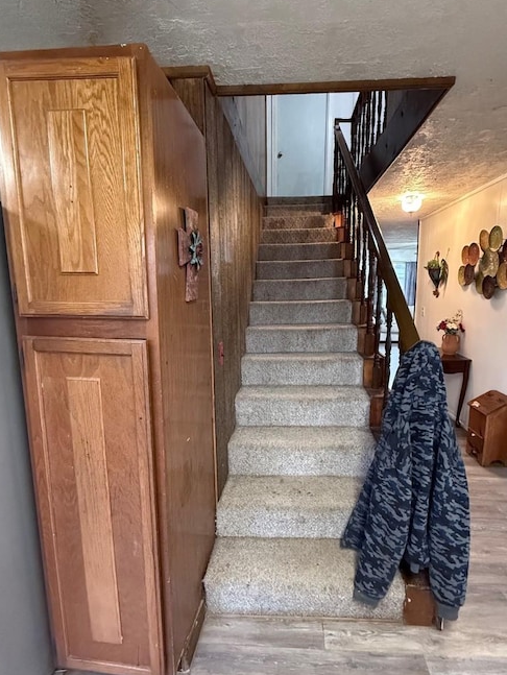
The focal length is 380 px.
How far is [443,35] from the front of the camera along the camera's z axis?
1.32 metres

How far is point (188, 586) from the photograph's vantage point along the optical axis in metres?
1.45

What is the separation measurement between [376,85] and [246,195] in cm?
138

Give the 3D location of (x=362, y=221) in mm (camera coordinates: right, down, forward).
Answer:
(807, -846, 2785)

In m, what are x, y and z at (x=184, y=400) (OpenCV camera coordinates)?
(-0.24, 0.23, 1.37)

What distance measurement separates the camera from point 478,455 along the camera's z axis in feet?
9.82

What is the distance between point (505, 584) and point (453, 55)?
2331mm

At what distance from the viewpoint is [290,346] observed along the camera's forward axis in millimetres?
2760

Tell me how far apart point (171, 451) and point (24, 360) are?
0.53 meters

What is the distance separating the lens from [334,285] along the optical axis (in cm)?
318

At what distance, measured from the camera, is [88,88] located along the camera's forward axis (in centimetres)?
105

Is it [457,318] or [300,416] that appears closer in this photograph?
[300,416]

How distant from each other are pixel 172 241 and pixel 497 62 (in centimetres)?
144

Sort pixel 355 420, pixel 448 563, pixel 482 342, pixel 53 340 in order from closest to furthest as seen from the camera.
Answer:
pixel 53 340, pixel 448 563, pixel 355 420, pixel 482 342

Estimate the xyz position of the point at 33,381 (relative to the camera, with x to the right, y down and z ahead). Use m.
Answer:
(-0.68, 0.14, 1.22)

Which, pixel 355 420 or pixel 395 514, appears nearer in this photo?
pixel 395 514

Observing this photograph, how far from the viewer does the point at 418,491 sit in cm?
146

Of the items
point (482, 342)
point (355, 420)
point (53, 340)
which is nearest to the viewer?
point (53, 340)

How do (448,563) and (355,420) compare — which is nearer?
(448,563)

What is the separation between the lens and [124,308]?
112 cm

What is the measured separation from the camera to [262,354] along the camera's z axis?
2756mm

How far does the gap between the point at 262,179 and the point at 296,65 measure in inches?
107

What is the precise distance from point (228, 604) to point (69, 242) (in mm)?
1578
